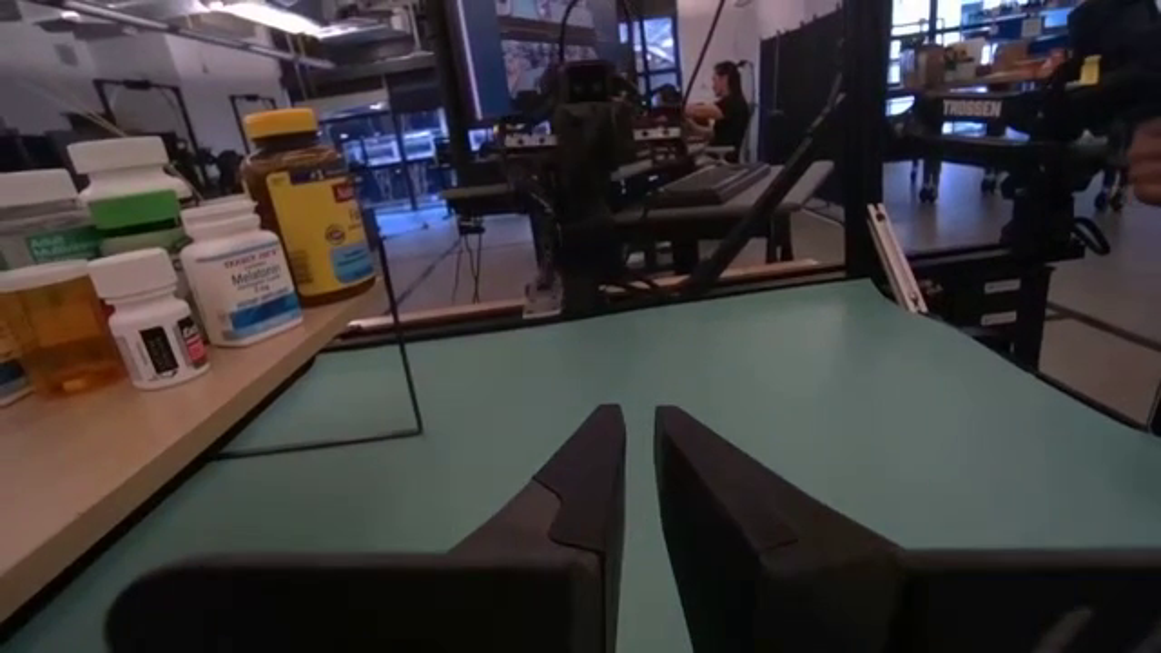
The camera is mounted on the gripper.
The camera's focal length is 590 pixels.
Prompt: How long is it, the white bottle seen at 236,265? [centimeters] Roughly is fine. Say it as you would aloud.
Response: Nine centimetres

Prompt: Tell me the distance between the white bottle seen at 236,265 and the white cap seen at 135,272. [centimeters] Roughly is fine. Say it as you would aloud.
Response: Six centimetres

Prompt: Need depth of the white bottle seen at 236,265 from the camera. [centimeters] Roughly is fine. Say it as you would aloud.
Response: Thirty-four centimetres

